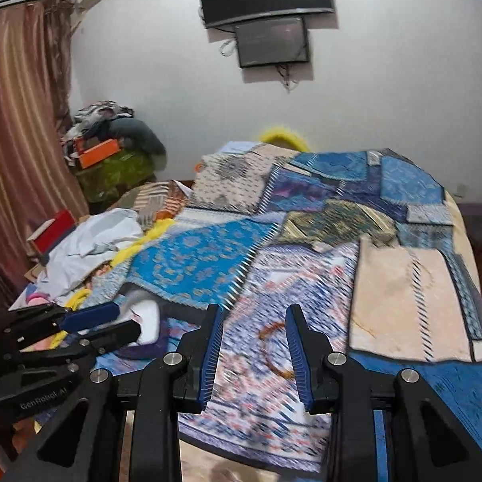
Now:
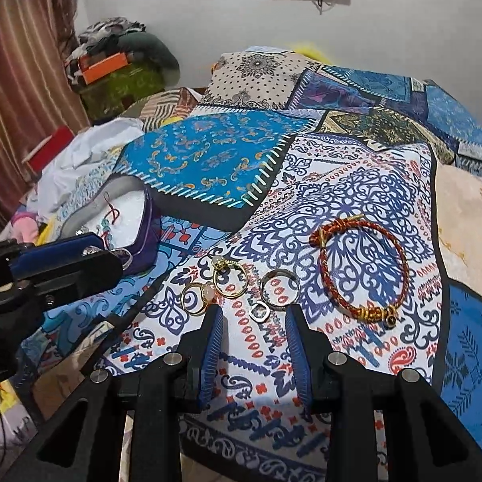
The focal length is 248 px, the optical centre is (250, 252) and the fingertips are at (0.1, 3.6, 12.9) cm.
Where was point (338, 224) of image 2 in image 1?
[274, 326]
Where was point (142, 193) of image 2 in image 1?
[153, 302]
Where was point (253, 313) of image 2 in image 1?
[225, 376]
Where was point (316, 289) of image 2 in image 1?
[261, 363]
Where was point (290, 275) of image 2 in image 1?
[246, 356]
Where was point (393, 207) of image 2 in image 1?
[313, 307]
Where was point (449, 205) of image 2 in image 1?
[370, 291]
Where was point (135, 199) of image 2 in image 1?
[150, 307]
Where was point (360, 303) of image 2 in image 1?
[286, 369]
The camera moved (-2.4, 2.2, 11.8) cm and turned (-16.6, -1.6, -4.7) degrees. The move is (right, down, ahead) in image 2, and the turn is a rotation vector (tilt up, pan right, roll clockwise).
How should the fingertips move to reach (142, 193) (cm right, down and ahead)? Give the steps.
Same point in image 1: (153, 302)
Lens distortion: too large to triangulate
Estimated depth ≈ 21.9 cm
Right of the camera ≈ -10.5 cm
Down from the camera ≈ -5.7 cm
Offset = (right, down, depth) - fingertips = (-10.5, -5.7, 21.9) - (0.1, 3.6, 12.9) = (-10.6, -9.3, 9.0) cm
Between the fingers? no
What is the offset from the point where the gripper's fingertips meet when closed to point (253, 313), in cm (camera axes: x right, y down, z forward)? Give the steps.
Same point in image 1: (225, 376)
Lens distortion: too large to triangulate
Estimated depth ≈ 12.7 cm
Right of the camera = (x - centre x) × depth / focal length = (253 - 250) × 12.7 / 248 = 0.2 cm
Down from the camera = (y - centre y) × depth / focal length = (313 - 252) × 12.7 / 248 = 3.1 cm
Offset = (right, down, depth) - fingertips = (0.2, 3.1, 12.7) - (0.1, 3.6, 12.9) = (0.1, -0.5, -0.2) cm
Between the fingers? yes
